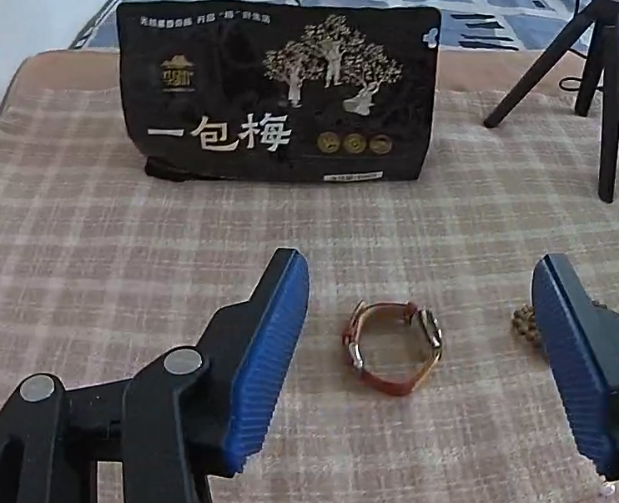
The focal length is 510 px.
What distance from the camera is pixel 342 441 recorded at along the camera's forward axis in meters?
0.276

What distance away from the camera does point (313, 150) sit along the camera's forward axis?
385 mm

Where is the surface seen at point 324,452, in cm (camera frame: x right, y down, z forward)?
(0.3, 11.2, 27.2)

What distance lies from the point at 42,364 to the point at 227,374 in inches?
10.79

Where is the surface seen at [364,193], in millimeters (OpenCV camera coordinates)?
(43, -45, 402)

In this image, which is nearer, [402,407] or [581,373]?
[581,373]

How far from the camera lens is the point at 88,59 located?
20.35 inches

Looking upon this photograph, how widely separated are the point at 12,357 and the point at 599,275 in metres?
0.415

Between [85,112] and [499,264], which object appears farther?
[85,112]

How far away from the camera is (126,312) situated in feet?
1.079

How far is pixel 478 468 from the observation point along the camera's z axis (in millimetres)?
261

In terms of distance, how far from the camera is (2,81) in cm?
46.8

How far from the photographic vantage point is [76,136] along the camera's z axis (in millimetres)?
446

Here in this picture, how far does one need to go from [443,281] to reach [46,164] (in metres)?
0.351

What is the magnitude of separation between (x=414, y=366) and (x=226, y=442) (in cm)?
24.4

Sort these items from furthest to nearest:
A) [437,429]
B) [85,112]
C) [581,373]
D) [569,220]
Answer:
1. [85,112]
2. [569,220]
3. [437,429]
4. [581,373]

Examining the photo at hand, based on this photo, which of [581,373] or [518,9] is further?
[518,9]

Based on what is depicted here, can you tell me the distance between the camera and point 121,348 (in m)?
0.311

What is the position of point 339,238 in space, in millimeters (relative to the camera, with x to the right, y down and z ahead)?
(22, -10, 372)

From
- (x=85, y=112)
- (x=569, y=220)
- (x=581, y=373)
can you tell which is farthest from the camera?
(x=85, y=112)

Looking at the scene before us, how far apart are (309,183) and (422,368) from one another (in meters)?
0.183

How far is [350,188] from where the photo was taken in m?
0.407

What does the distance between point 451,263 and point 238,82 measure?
199mm
